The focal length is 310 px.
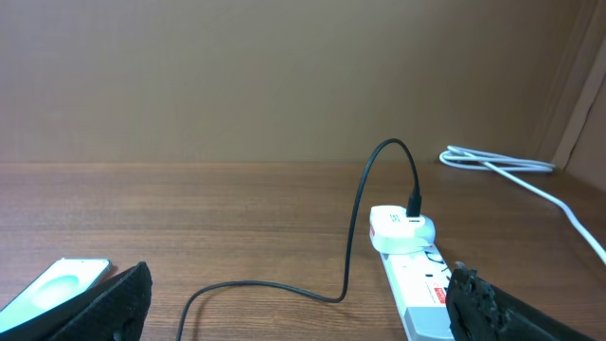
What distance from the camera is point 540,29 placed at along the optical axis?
55.0 cm

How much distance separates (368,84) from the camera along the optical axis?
58.6 centimetres

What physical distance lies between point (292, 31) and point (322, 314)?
1.497 feet

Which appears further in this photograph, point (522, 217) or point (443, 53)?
point (443, 53)

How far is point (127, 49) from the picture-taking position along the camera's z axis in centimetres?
54.9

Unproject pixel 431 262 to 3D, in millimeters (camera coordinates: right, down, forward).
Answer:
(145, 103, 338)

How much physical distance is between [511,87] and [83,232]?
0.775 m

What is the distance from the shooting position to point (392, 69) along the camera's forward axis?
0.574 m

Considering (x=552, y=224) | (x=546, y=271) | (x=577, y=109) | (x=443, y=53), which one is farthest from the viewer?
(x=577, y=109)

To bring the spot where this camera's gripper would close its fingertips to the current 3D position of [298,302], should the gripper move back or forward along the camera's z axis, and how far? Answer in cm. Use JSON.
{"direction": "forward", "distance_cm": 22.4}

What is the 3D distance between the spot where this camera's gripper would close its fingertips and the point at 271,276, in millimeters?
275

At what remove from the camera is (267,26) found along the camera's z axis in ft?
1.762

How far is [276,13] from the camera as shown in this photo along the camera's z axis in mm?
529

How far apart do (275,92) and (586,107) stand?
0.598 meters

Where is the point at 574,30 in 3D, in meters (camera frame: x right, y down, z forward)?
(0.497, -0.252, 0.552)

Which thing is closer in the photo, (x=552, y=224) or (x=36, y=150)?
(x=552, y=224)

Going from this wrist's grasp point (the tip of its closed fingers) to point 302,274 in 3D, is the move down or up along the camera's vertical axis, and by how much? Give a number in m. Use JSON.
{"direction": "down", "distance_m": 0.086}

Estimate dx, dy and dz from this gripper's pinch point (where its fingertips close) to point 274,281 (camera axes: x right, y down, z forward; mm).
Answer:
(-29, 91, 250)

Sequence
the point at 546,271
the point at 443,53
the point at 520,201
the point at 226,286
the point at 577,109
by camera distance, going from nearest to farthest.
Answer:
the point at 226,286 < the point at 546,271 < the point at 520,201 < the point at 443,53 < the point at 577,109

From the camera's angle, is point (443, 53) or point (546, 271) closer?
point (546, 271)

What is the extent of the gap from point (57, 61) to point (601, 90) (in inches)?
39.43

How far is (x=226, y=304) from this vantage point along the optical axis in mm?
316

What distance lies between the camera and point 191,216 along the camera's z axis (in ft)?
1.517

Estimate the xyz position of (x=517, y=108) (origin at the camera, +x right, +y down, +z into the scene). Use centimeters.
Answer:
(43.7, -12.3, 61.2)

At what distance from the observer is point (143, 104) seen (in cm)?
59.3

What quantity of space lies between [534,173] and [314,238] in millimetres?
491
